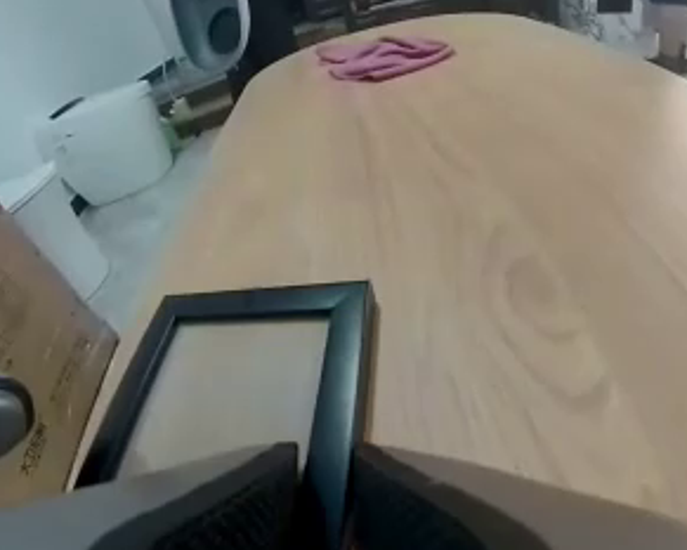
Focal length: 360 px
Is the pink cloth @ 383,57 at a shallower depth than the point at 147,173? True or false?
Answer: True
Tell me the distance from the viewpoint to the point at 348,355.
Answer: Approximately 13 cm.
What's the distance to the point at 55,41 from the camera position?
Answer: The depth is 148 cm.
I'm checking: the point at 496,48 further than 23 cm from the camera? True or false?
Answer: True
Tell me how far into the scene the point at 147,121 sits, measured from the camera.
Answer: I'd say 144 cm.
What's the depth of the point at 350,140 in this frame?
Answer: Looks like 28 cm.
